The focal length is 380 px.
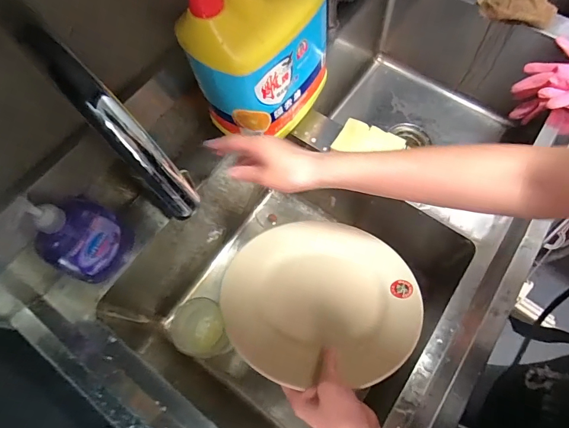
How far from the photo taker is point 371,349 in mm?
456

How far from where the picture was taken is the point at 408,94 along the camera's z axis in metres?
0.97

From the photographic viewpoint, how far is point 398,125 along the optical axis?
94.5cm

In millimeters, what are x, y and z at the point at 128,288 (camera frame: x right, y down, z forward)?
(-290, 138, 734)

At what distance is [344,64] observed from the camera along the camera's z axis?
1.00 metres

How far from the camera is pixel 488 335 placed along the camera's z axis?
1.682ft

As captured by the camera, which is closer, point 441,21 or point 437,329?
point 437,329

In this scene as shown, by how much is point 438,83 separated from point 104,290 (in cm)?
89.2

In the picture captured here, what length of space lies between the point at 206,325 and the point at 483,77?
83.6 cm

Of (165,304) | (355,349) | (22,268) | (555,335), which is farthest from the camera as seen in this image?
(165,304)

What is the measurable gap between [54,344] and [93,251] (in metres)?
0.14

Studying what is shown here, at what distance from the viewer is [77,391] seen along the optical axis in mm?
515

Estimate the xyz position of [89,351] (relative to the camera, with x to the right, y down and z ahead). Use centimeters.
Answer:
(-26.3, 18.6, 54.2)

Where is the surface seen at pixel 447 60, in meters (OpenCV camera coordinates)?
(0.401, -0.377, 0.891)

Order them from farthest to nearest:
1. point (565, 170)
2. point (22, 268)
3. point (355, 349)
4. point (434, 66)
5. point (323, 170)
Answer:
point (434, 66) > point (22, 268) > point (355, 349) > point (323, 170) > point (565, 170)

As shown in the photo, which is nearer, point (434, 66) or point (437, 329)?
point (437, 329)

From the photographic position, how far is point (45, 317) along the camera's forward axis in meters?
0.57

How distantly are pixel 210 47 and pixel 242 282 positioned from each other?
30.1cm

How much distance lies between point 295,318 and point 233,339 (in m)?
0.08

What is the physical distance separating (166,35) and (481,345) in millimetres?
597

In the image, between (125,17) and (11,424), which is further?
(125,17)

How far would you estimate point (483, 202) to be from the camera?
14.46 inches

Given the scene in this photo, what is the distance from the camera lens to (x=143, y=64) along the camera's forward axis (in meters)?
0.50
